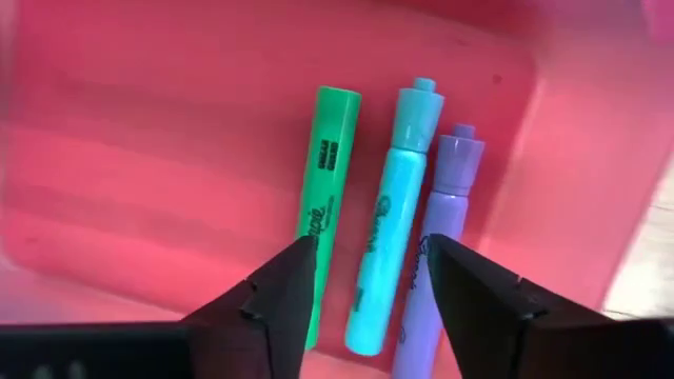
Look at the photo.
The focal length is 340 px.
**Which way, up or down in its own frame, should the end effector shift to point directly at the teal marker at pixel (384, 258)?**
down

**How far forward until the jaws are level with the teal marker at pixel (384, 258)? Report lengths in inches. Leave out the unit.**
1.1

